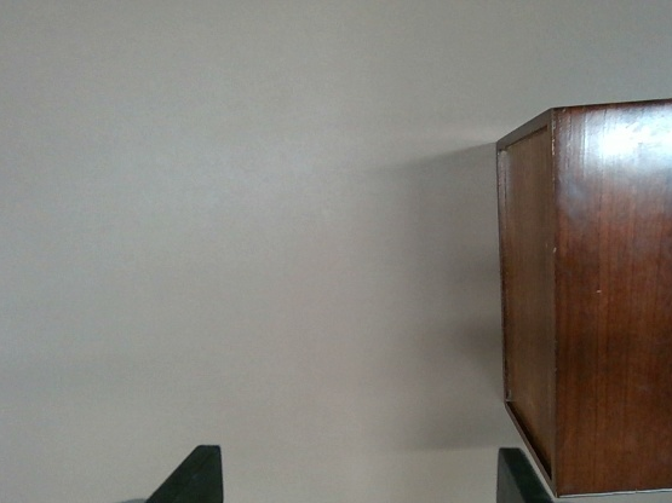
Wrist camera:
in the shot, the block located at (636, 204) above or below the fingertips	Above.
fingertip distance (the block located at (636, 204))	331 millimeters.
